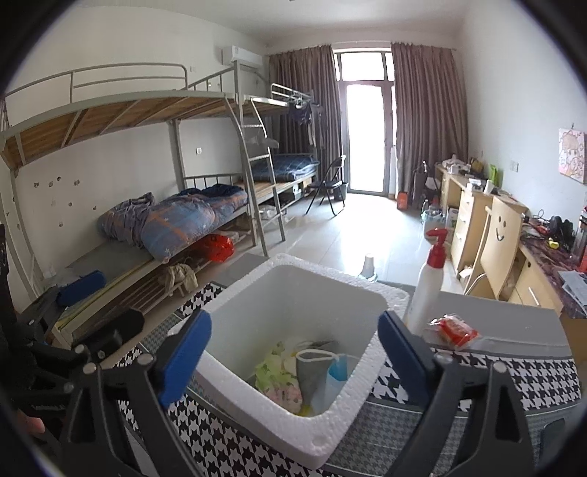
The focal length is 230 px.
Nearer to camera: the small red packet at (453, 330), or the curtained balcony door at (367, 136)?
The small red packet.

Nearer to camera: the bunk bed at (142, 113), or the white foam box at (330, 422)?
The white foam box.

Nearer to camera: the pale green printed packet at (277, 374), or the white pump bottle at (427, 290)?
The pale green printed packet.

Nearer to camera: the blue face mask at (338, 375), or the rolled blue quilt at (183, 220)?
The blue face mask.

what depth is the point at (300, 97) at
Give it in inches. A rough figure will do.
About 101 in.

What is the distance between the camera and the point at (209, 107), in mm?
About 1776 mm.

